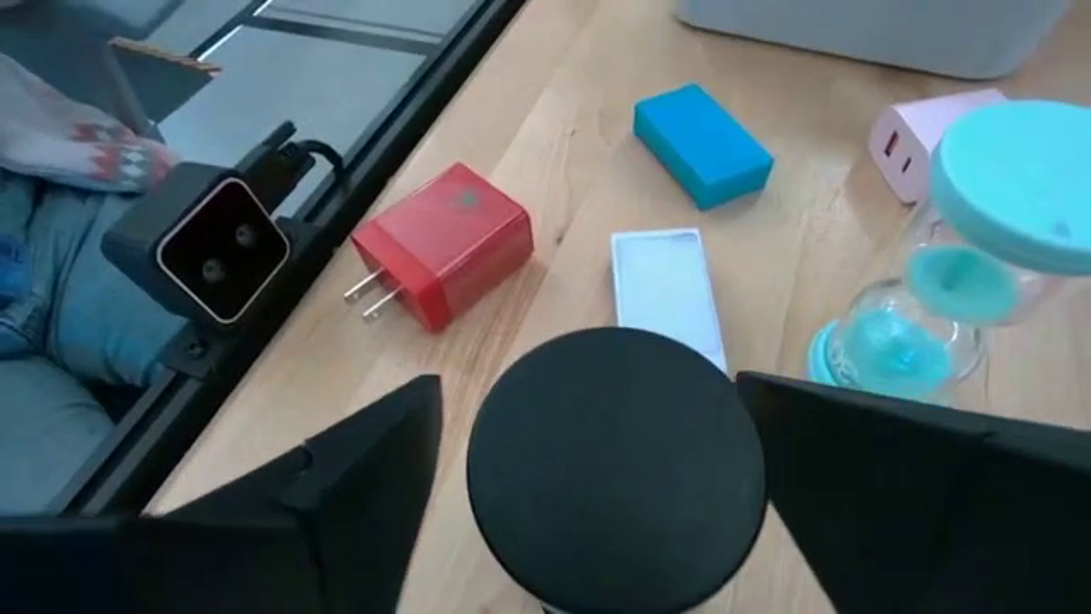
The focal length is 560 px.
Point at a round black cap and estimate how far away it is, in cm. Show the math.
Position in the image: (616, 471)
Edge pixels: (467, 470), (762, 470)
Apparent size = 762 - 467 = 295 px
Physical size ~ 4.2 cm
Depth = focal length * physical size / apparent size = 560 * 4.2 / 295 = 8.0 cm
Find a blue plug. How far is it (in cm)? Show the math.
Position in the image: (713, 159)
Edge pixels: (669, 171), (733, 117)
Apparent size = sqrt((733 - 669)**2 + (171 - 117)**2) = 84 px
Physical size ~ 3.8 cm
Depth = focal length * physical size / apparent size = 560 * 3.8 / 84 = 25.3 cm
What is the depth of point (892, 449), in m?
0.067
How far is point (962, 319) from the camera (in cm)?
14.0
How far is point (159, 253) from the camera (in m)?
0.180
